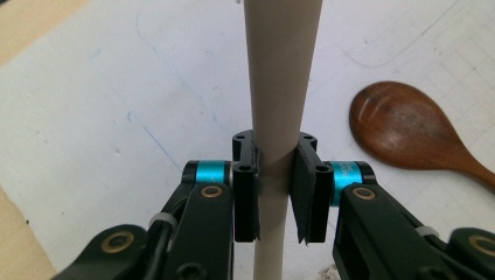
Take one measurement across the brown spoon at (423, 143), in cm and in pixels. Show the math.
Physical size ~ 6.0 cm
Edge pixels: (417, 169), (434, 102)
Size in pixels = sqrt((434 - 417)**2 + (169 - 102)**2) = 69 px
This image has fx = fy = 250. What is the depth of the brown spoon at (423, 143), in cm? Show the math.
Depth = focal length * physical size / size in pixels = 250 * 6.0 / 69 = 21.7 cm
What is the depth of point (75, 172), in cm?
22.6
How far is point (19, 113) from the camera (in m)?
0.23
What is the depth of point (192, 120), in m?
0.23
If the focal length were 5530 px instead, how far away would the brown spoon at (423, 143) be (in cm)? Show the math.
Depth = focal length * physical size / size in pixels = 5530 * 6.0 / 69 = 480.9 cm
